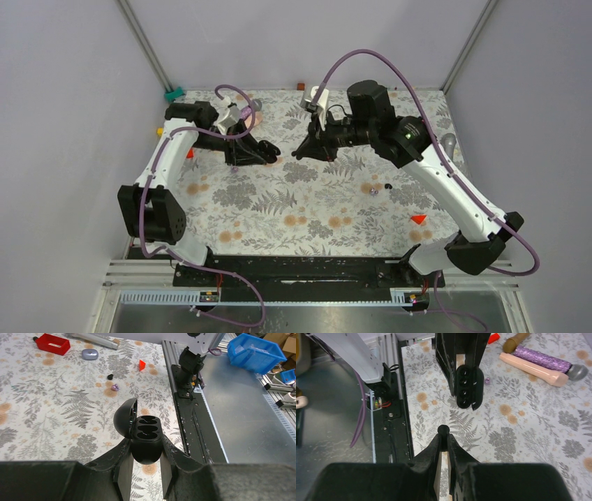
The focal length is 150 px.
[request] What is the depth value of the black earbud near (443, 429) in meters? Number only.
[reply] 0.152
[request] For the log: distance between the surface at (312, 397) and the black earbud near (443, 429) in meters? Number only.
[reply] 0.746
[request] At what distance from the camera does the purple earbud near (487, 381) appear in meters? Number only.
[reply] 0.555
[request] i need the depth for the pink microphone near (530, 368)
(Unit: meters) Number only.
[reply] 0.521
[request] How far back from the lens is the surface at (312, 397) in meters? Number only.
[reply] 0.632
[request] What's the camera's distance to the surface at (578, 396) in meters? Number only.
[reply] 0.501
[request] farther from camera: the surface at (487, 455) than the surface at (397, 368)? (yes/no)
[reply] no
